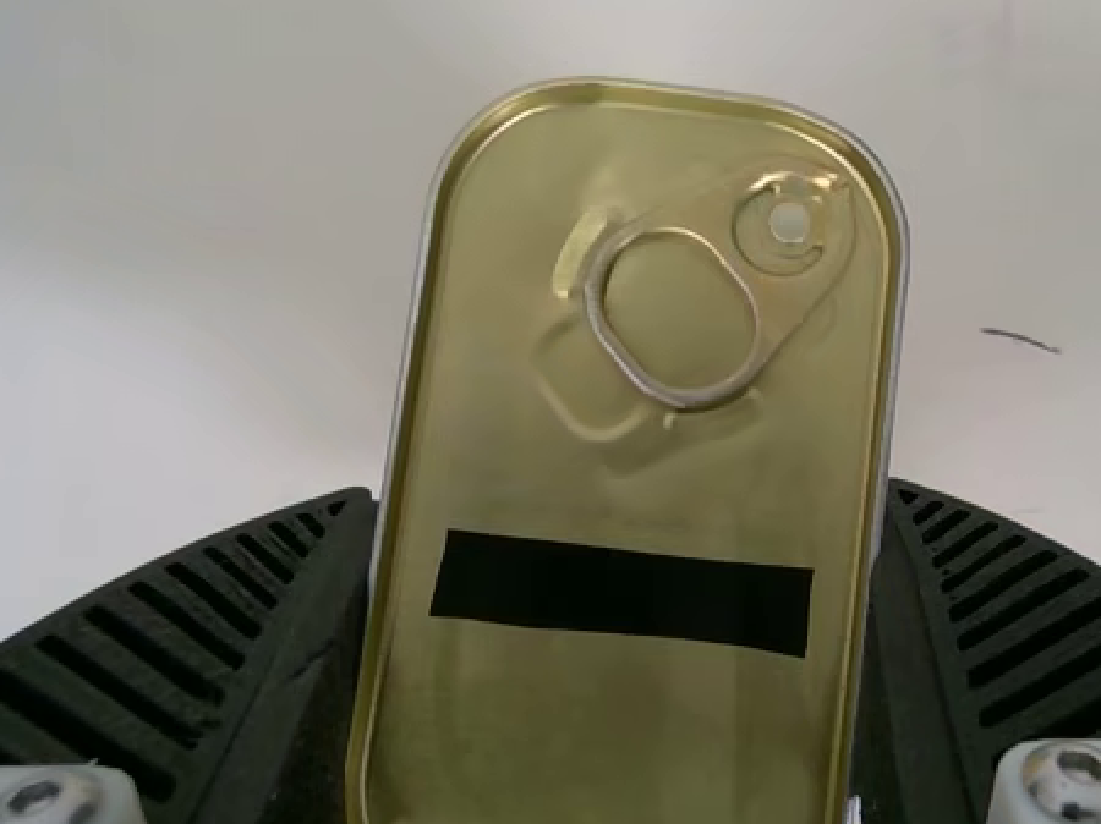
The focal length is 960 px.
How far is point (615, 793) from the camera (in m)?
0.11
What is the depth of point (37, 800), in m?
0.07
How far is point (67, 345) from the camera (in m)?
0.21
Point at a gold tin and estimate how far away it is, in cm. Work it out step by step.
Position in the image: (639, 465)
Endpoints: (385, 503), (869, 563)
Span in pixels = √((869 - 385)² + (563 - 503)²) = 488 px
Actual span ≈ 5.8 cm
Depth = focal length · actual span / span in pixels = 960 · 5.8 / 488 = 11.4 cm
